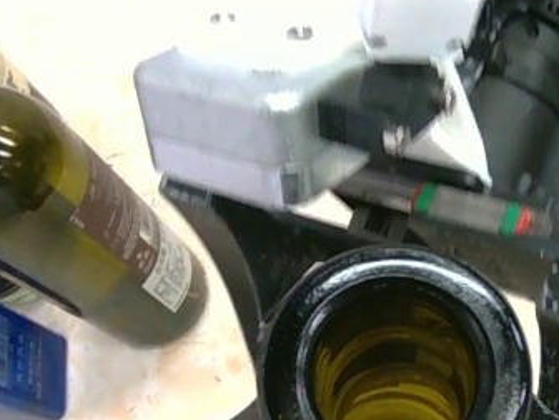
Between the surface at (212, 150) and the surface at (313, 250), the greater distance from the camera belongs to the surface at (313, 250).
From the viewpoint of this photo, the surface at (356, 112) is 13.7cm away.
The z-distance from the camera to the surface at (305, 35) is 14.5cm.
When the surface at (338, 390) and the surface at (451, 194) are compared by distance to the camera, the closer is the surface at (338, 390).
The surface at (400, 82) is at a depth of 13.7cm.
The estimated distance from the surface at (313, 250) to the surface at (212, 150) is 8.8cm.
